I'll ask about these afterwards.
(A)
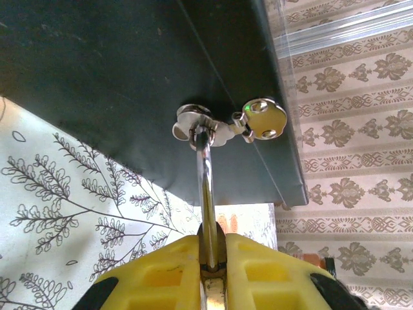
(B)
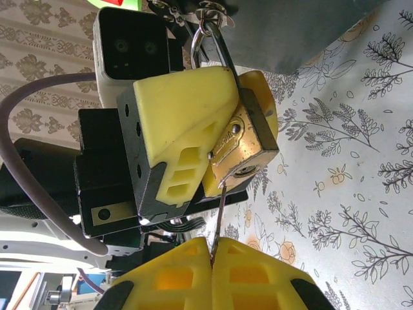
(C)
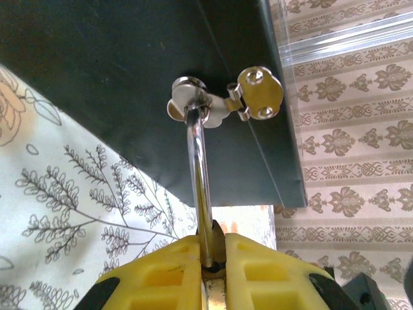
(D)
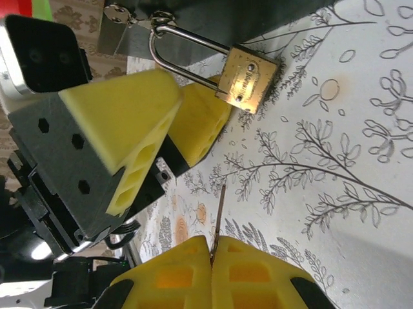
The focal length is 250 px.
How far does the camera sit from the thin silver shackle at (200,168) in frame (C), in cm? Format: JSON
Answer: {"estimate_cm": 7.4}
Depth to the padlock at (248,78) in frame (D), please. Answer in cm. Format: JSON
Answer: {"estimate_cm": 12.9}
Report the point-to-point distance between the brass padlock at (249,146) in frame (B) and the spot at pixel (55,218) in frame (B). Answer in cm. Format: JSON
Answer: {"estimate_cm": 11.9}
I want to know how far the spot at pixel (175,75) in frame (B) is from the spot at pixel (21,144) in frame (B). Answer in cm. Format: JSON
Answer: {"estimate_cm": 16.3}
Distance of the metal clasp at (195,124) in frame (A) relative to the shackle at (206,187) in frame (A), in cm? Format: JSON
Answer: {"estimate_cm": 2.1}
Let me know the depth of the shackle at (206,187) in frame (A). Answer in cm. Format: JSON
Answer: {"estimate_cm": 7.8}
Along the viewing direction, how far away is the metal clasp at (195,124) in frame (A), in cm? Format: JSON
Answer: {"estimate_cm": 8.3}
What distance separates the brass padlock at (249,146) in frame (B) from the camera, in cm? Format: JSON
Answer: {"estimate_cm": 8.2}
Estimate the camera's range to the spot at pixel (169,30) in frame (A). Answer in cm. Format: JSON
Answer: {"estimate_cm": 5.6}
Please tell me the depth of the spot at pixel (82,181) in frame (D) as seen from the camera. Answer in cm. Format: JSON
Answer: {"estimate_cm": 9.1}
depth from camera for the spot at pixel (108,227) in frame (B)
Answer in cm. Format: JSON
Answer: {"estimate_cm": 13.1}
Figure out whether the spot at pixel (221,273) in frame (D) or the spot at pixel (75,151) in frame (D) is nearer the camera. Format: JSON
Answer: {"estimate": "spot at pixel (221,273) in frame (D)"}
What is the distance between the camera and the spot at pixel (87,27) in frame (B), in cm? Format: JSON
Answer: {"estimate_cm": 66.2}
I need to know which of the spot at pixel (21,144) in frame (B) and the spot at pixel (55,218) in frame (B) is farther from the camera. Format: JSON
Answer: {"estimate": "spot at pixel (21,144) in frame (B)"}
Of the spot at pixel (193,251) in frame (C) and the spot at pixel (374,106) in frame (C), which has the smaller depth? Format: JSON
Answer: {"estimate": "spot at pixel (193,251) in frame (C)"}
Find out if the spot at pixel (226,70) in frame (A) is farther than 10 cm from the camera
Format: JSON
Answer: {"estimate": false}
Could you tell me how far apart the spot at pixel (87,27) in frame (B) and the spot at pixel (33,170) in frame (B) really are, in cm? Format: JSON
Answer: {"estimate_cm": 62.8}
